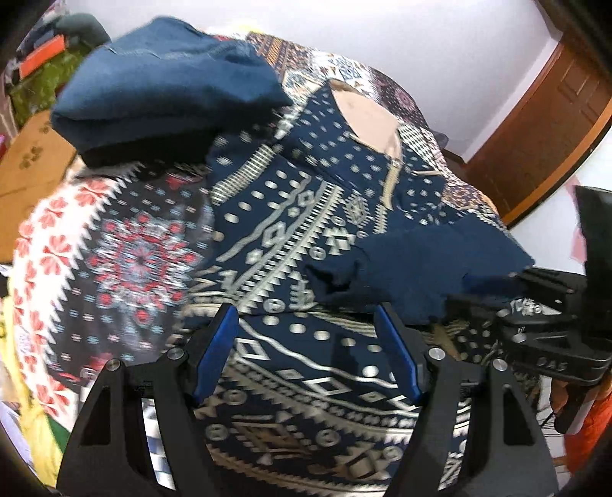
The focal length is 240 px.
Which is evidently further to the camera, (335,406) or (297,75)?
(297,75)

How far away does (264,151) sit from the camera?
21.9cm

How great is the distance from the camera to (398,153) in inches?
13.85

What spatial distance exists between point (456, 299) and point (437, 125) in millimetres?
1986

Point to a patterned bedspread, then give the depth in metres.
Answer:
(126,260), 0.157 metres

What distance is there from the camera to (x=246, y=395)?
0.397ft

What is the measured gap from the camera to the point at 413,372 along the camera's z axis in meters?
0.067

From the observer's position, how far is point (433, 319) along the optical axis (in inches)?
6.65

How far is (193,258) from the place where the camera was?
189 millimetres

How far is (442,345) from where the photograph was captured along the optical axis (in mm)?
173

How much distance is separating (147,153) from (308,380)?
0.277m

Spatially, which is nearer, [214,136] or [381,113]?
[214,136]

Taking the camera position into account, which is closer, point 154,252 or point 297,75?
point 154,252

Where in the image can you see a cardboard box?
(31, 168)

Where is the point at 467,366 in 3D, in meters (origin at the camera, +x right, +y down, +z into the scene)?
(0.060, 0.045, 0.064)

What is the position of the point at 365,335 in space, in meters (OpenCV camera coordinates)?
(0.045, 0.068, 0.169)

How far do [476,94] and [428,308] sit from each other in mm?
2061

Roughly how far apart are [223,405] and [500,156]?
7.681 ft

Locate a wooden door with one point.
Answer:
(543,126)

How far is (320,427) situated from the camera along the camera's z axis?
10.9cm
